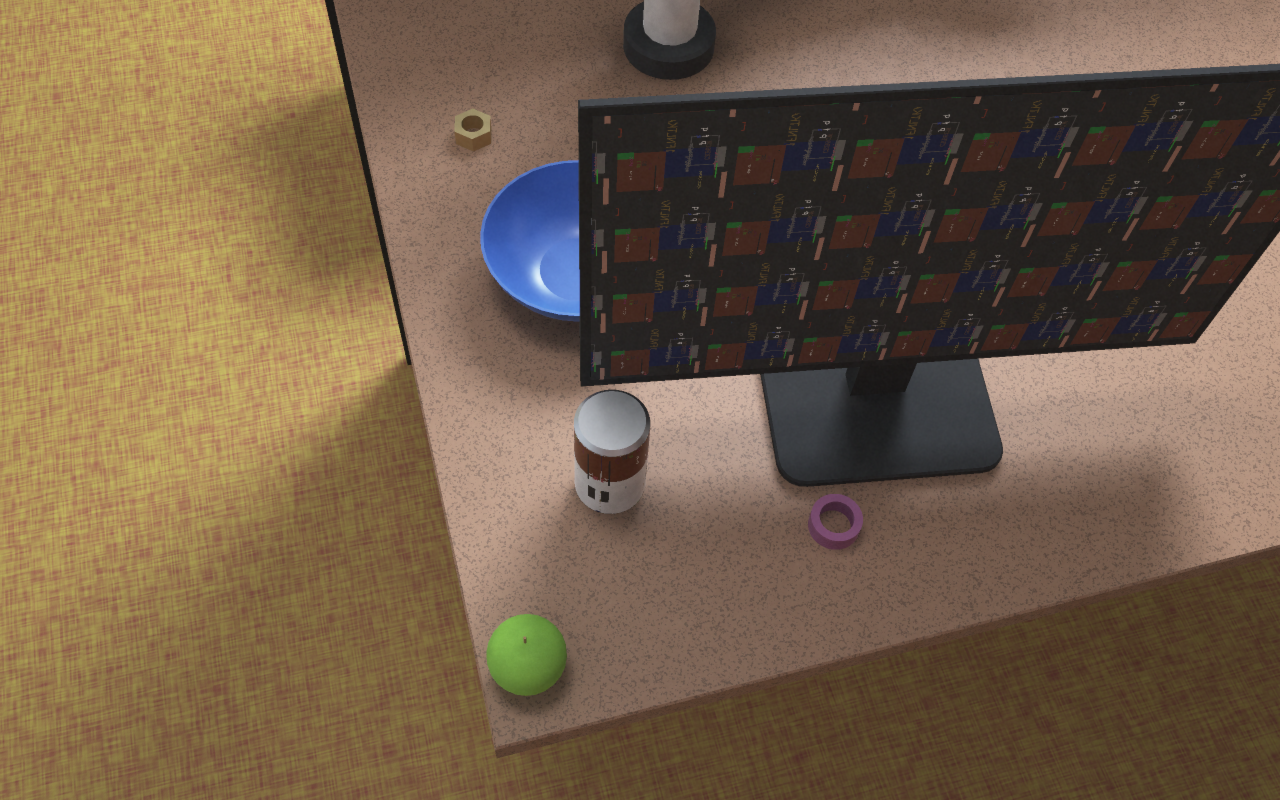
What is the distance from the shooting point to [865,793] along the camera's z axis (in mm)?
1894

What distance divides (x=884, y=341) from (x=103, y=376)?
5.124ft

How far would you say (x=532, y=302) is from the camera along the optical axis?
4.187 ft

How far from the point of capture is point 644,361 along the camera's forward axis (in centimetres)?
113.3

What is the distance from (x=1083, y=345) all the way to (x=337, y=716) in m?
1.25

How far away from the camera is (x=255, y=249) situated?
2.35 metres

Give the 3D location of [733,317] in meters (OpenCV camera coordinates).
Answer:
(0.080, -0.070, 1.087)

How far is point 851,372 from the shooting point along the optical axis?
123.4 centimetres

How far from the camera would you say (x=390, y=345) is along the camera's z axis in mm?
2260

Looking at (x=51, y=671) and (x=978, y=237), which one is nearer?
(x=978, y=237)

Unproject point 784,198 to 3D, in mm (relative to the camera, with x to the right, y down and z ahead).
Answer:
(108, -151, 954)

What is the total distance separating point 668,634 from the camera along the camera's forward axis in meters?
1.13

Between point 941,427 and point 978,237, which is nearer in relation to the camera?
point 978,237

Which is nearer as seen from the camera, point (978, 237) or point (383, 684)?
point (978, 237)

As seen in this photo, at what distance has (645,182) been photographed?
0.92 m

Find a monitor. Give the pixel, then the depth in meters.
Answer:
(914, 243), 1.021 meters

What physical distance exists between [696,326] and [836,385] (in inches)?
8.66

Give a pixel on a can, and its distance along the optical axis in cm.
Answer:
[611,450], 108.0 cm

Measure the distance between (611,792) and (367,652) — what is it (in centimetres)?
43.4
